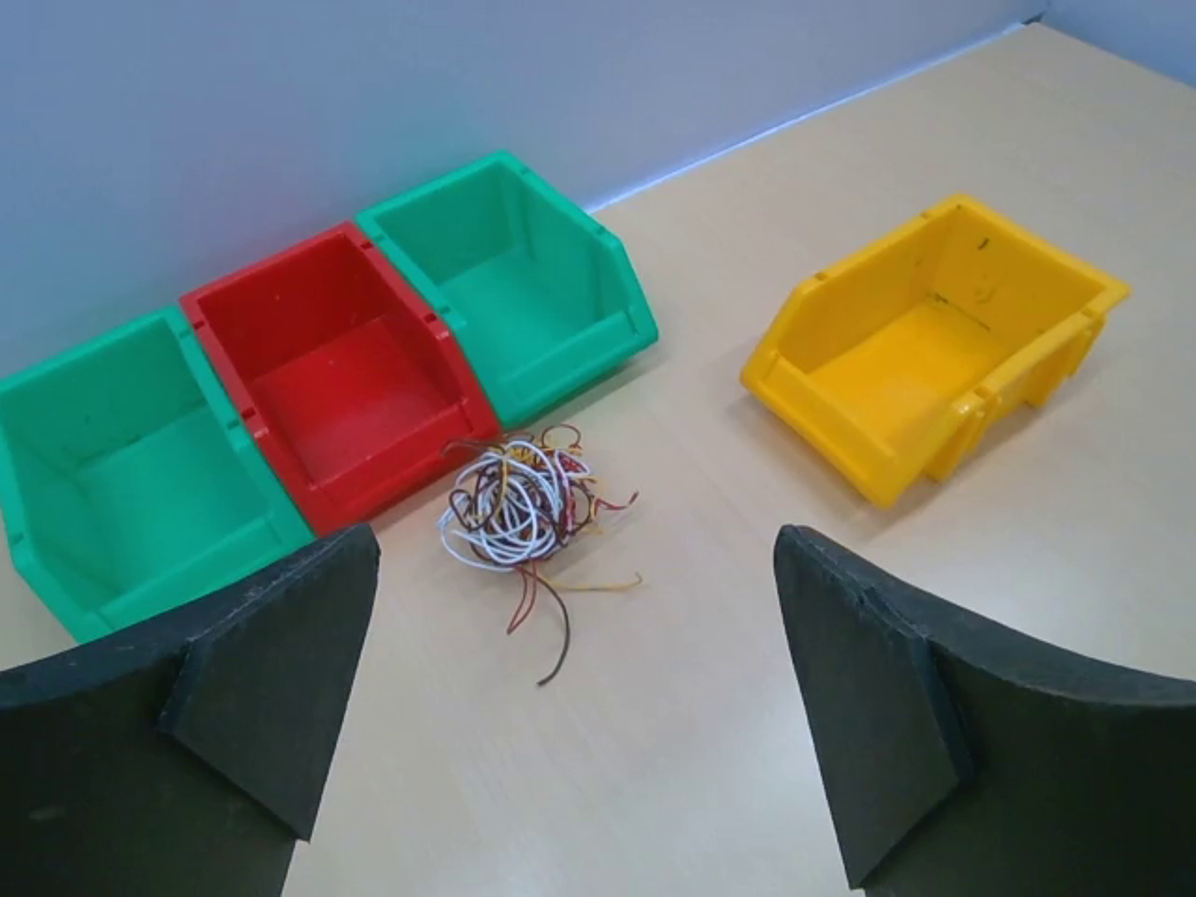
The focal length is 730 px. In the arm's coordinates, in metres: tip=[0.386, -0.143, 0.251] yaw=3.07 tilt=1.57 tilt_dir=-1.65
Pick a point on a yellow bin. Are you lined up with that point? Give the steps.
Yellow bin: at (911, 344)
Spot straight below the gripper: (639, 816)
Gap right in the image: about 0.191 m
Gap up in the image: about 0.276 m
Image right, in the arm's axes = (cos(yaw), sin(yaw)) = (cos(3.07), sin(3.07)) = (-0.997, 0.072)
Image up, in the arm's axes = (-sin(yaw), cos(yaw)) = (-0.072, -0.997)
Move = gap right * image right + gap up * image up = 0.191 * (-0.997, 0.072) + 0.276 * (-0.072, -0.997) = (-0.210, -0.261) m
New position = tip + move = (0.386, -0.143) + (-0.210, -0.261) = (0.176, -0.404) m
Length of the move = sqrt((-0.210)^2 + (-0.261)^2) = 0.335 m
Lined up (within 0.02 m)? 0.335 >= 0.02, so no
